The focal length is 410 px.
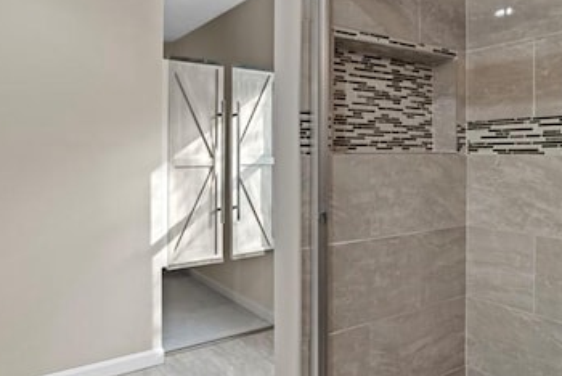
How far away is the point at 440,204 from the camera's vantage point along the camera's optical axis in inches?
76.3

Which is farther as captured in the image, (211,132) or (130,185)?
(211,132)

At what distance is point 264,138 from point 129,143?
1161mm

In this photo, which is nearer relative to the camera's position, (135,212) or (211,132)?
(135,212)

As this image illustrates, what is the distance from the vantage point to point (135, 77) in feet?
7.24

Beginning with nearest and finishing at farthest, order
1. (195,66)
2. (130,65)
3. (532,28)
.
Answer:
(532,28), (130,65), (195,66)

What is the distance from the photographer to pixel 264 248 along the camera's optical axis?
3152 mm

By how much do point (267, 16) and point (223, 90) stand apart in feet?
2.37

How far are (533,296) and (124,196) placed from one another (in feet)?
6.34

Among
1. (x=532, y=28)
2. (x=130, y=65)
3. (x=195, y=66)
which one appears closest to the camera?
(x=532, y=28)

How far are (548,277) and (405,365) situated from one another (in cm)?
65

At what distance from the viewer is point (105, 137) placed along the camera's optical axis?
213 centimetres

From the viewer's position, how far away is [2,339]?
1.86 meters

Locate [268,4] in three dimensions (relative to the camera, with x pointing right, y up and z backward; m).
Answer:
(-0.12, 1.41, -3.07)

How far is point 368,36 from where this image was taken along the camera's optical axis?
5.29 feet

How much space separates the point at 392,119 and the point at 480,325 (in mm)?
988

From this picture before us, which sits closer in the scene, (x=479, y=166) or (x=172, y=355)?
(x=479, y=166)

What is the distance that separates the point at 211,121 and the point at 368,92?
1.37m

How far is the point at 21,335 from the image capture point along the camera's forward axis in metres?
1.92

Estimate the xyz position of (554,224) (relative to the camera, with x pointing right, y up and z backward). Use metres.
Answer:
(1.02, -0.12, -1.82)

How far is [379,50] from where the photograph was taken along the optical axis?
169 cm

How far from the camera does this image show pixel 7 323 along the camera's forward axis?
1874 mm

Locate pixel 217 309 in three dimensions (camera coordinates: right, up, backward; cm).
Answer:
(-53, -94, -327)
